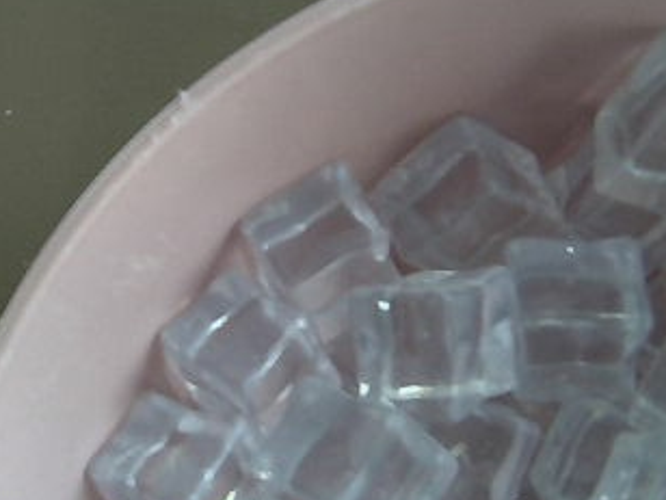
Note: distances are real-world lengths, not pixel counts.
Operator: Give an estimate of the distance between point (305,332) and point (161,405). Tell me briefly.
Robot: Straight line: 0.03 meters.
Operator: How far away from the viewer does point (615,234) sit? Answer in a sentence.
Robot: Point (615,234) sits about 0.17 meters away.
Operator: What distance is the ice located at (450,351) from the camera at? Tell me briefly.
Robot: Close to 0.17 meters.
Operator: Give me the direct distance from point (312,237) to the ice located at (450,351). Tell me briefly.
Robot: About 0.03 meters, straight-line.
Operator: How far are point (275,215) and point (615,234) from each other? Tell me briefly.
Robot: Roughly 0.06 meters.
